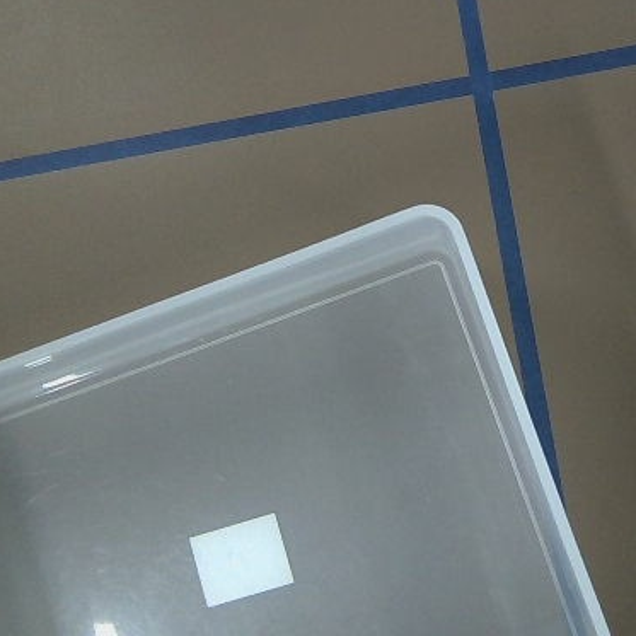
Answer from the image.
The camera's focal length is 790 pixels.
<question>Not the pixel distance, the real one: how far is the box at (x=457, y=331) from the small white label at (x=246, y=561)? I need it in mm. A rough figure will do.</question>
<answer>151 mm</answer>
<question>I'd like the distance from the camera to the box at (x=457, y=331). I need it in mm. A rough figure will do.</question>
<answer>388 mm</answer>
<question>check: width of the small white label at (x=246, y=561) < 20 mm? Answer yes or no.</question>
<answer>no</answer>
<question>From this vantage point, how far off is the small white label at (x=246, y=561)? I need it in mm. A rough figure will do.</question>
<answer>383 mm</answer>
